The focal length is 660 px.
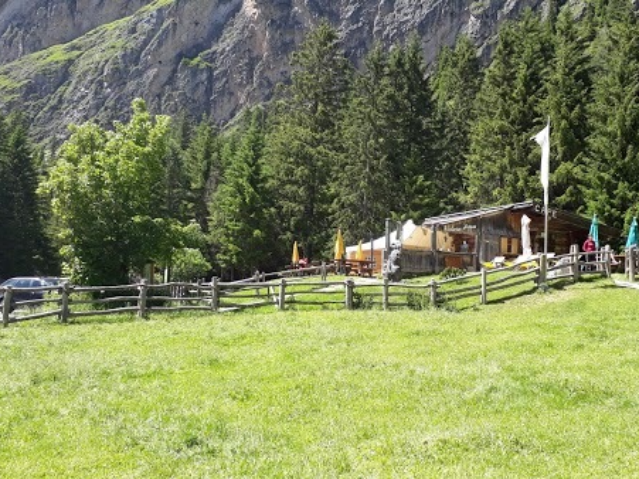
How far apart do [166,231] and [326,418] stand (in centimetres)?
2093

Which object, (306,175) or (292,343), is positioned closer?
(292,343)

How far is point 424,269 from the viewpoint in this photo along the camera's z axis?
31044mm

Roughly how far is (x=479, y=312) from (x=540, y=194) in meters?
25.5

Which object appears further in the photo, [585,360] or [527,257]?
[527,257]

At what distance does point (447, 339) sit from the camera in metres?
13.9

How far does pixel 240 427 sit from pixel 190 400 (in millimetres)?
1460

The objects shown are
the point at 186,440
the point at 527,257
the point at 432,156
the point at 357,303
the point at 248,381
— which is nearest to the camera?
the point at 186,440

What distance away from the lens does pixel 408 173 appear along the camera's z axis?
159 feet

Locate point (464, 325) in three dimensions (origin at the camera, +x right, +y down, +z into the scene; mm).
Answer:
(3499, 2076, 15774)

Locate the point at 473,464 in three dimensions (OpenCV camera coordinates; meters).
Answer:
(1.58, 2.30, 6.67)

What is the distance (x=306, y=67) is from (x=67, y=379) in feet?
161

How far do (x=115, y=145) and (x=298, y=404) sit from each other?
925 inches

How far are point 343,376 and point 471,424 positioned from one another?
3.02 m

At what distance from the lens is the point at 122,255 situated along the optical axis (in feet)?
88.7

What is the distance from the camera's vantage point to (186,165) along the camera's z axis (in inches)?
2850

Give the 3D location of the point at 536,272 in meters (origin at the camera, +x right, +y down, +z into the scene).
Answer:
(7.25, 1.11, 21.70)

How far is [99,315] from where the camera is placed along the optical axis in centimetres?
1933

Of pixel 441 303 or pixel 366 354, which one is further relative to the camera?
pixel 441 303

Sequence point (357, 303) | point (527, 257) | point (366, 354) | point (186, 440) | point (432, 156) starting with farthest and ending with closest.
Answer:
point (432, 156)
point (527, 257)
point (357, 303)
point (366, 354)
point (186, 440)

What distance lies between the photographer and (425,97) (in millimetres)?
52858

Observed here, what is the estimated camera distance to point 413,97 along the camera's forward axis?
5219cm

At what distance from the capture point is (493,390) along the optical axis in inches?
380
